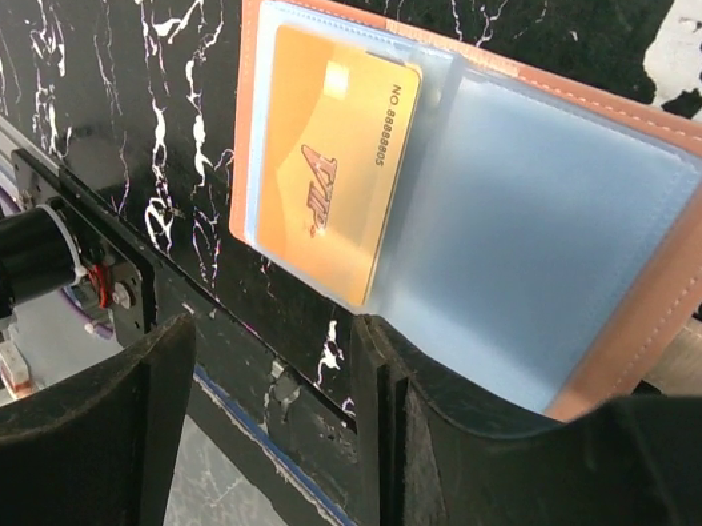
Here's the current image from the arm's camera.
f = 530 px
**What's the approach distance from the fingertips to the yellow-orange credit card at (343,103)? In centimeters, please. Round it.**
approximately 6 cm

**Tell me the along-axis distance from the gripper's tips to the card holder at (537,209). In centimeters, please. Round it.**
approximately 1 cm

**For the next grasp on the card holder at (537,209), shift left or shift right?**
right

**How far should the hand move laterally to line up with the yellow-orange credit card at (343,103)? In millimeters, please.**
right 22 mm

